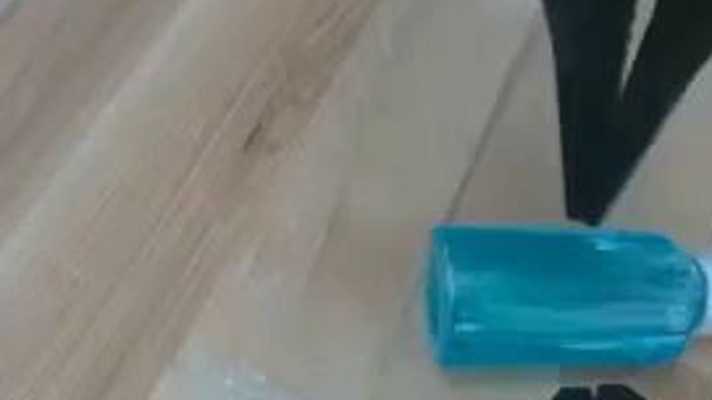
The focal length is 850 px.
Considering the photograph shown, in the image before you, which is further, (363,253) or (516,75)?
(516,75)

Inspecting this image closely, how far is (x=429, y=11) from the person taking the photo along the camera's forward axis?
26.4 cm

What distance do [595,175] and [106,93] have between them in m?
0.123

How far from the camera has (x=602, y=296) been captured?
0.666 ft

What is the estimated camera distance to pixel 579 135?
199 millimetres

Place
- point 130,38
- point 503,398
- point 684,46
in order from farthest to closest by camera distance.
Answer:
point 130,38 > point 503,398 > point 684,46

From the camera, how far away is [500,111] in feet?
0.823

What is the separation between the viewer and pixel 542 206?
0.780 ft

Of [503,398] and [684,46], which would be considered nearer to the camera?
[684,46]

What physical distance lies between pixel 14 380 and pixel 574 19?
0.469ft

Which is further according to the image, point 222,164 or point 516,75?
point 516,75

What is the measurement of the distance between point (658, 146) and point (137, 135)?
0.150 metres

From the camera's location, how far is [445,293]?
0.662 feet

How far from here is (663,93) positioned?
18.7cm

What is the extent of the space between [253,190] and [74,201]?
0.133 ft

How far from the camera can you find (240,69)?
0.791ft

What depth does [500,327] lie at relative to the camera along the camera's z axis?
0.653 ft

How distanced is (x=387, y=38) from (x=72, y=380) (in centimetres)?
12.7

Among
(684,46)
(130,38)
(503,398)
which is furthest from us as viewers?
(130,38)

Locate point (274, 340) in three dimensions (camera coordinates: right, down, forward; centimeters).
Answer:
(-1.8, 3.3, 20.6)

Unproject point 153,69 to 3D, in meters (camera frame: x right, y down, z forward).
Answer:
(-0.050, -0.033, 0.236)

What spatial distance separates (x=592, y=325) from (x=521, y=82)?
87 mm

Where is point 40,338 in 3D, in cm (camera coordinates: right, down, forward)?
(-6.7, 3.0, 19.8)
